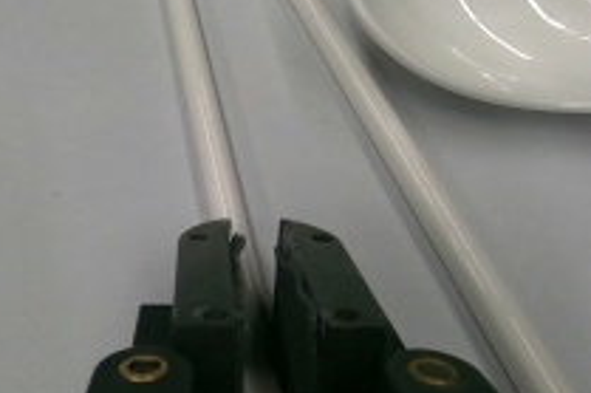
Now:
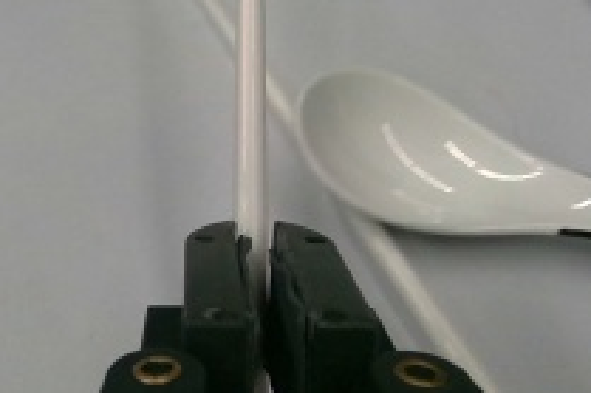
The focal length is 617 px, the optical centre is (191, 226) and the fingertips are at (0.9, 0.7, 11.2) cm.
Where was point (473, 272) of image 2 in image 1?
[536, 150]
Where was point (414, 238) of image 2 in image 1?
[471, 106]
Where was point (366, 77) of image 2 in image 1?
out of view
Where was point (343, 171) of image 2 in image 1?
[393, 18]
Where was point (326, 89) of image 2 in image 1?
out of view
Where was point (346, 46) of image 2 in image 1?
out of view
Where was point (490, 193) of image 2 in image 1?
[563, 56]
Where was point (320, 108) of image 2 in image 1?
out of view
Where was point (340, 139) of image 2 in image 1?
out of view
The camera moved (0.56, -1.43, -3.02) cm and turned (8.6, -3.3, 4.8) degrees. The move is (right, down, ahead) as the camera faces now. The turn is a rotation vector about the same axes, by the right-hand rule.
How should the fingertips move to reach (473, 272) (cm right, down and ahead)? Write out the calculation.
Match in image 1: (536, 150)
Lens distortion: small
Corrected for the turn = (536, 150) rotated by (-8.6, 3.3, -4.8) degrees = (576, 211)
Parallax in x = 576 - 473 = 103 px
Pixels from centre = 576 - 191 = 385 px
Depth = (focal length * move right - pixels from centre * move ahead) / parallax = (617 * 0.56 - 385 * (-3.02)) / 103 = (345.52 - (-1162.7)) / 103 = 1508.22 / 103 = 14.6 cm
Right of the camera = (x - centre x) * depth / focal length = (473 - 191) * 14.6 / 617 = 6.7 cm
Down from the camera = (y - centre y) * depth / focal length = (272 - 226) * 14.6 / 617 = 1.1 cm
From the fingertips = (right, down, depth) - fingertips = (6.7, 1.1, 14.6) - (0.9, 0.7, 11.2) = (5.8, 0.4, 3.4) cm
Between the fingers? no
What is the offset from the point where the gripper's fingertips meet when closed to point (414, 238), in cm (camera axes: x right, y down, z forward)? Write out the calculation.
Match in image 1: (471, 106)
Lens distortion: small
Corrected for the turn = (471, 106) rotated by (-8.6, 3.3, -4.8) degrees = (501, 174)
Parallax in x = 501 - 414 = 87 px
Pixels from centre = 501 - 191 = 310 px
Depth = (focal length * move right - pixels from centre * move ahead) / parallax = (617 * 0.56 - 310 * (-3.02)) / 87 = (345.52 - (-936.2)) / 87 = 1281.72 / 87 = 14.7 cm
Right of the camera = (x - centre x) * depth / focal length = (414 - 191) * 14.7 / 617 = 5.3 cm
Down from the camera = (y - centre y) * depth / focal length = (238 - 226) * 14.7 / 617 = 0.3 cm
From the fingertips = (right, down, depth) - fingertips = (5.3, 0.3, 14.7) - (0.9, 0.7, 11.2) = (4.4, -0.4, 3.5) cm
Between the fingers? no
